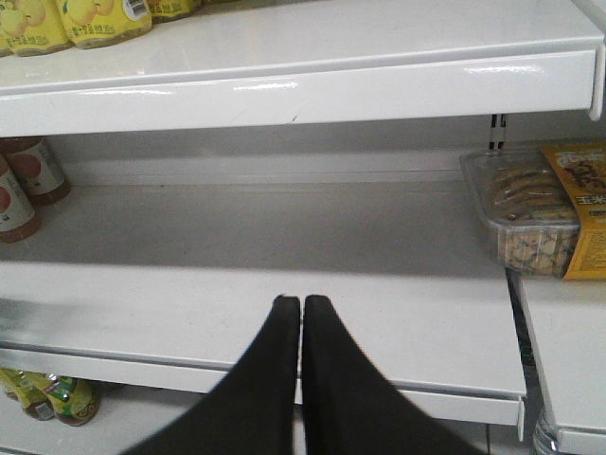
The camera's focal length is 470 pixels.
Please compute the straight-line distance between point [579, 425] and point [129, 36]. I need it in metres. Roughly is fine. Close to 0.48 metres.
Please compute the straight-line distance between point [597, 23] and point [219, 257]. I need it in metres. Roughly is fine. Close to 0.49 metres.
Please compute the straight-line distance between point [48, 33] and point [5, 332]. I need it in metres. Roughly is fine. Close to 0.38 metres.
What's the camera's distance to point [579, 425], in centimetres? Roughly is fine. I'd say 37 centimetres.
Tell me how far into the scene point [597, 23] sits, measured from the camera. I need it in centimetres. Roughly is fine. Close to 24 centimetres.
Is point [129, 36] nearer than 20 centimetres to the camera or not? No
